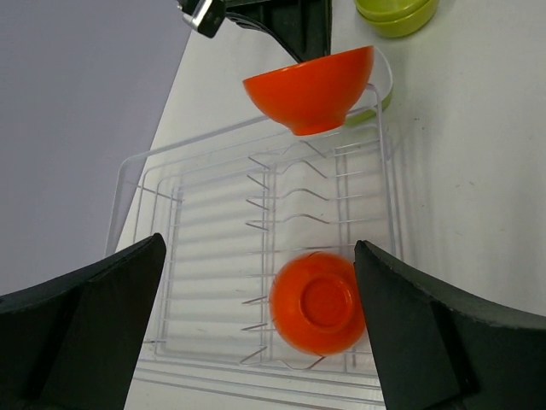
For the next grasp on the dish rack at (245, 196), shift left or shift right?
Left
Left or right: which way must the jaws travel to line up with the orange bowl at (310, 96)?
Right
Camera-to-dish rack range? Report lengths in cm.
52.8 cm
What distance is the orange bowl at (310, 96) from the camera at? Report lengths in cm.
24.8 cm
